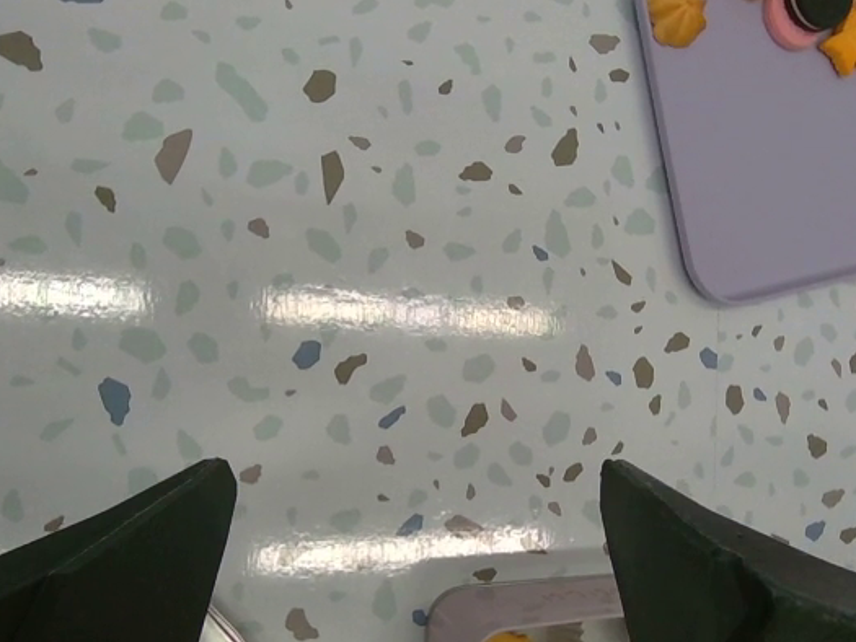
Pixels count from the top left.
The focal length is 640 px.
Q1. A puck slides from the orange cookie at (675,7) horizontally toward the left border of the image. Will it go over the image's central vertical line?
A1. yes

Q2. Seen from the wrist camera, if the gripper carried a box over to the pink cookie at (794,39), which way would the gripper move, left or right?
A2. right

